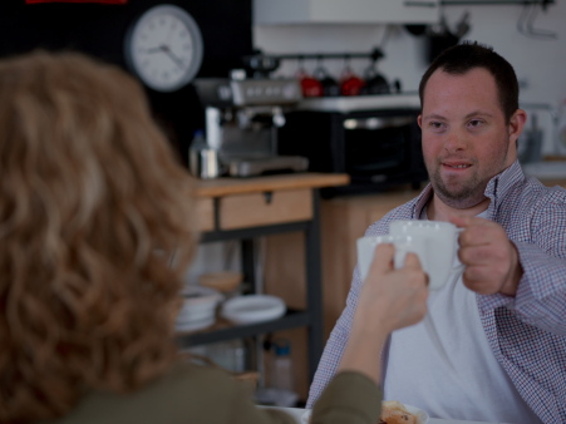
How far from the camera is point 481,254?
4.58 feet

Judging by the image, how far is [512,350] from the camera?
170cm

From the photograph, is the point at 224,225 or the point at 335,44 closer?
the point at 224,225

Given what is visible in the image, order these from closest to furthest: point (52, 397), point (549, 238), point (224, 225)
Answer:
point (52, 397), point (549, 238), point (224, 225)

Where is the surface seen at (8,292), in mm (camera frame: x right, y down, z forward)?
(-255, 75, 883)

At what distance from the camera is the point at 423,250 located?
118cm

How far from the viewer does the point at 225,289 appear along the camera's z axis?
3.82 meters

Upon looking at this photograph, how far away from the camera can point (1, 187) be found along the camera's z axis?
2.86ft

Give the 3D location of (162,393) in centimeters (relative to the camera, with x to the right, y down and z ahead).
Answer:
(-12, 18, 93)

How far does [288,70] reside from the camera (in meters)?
4.24

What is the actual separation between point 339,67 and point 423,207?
2.46 metres

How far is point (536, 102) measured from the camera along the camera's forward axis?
5.20 metres

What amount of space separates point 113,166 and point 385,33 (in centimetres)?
381

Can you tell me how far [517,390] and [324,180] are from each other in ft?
6.51

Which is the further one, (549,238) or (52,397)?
(549,238)

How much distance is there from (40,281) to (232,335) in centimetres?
263

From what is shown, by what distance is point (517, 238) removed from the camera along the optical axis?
1.75 meters

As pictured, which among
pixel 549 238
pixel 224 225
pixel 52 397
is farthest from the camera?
pixel 224 225

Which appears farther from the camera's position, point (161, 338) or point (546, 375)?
point (546, 375)

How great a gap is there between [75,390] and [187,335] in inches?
97.1

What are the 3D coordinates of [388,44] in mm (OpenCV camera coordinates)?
(505, -802, 4573)

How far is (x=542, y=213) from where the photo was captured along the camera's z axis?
67.5 inches

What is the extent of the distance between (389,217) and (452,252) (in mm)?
853
